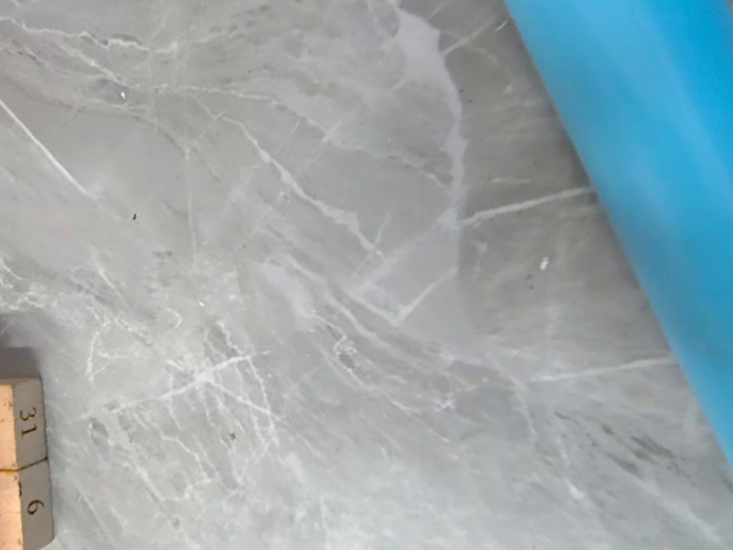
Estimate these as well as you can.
Estimate how far from the lens the spot at (454,232) is. Measure in mm.
About 184 mm from the camera.

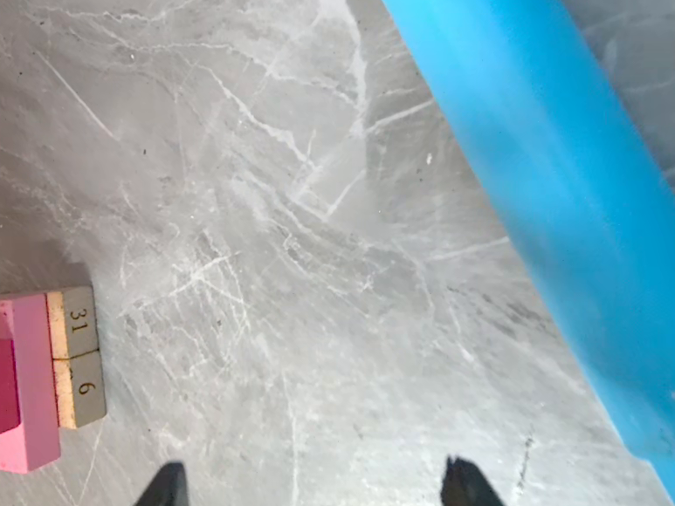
Estimate how far from the lens the spot at (287,110) is. Measure in mm.
About 184 mm from the camera.

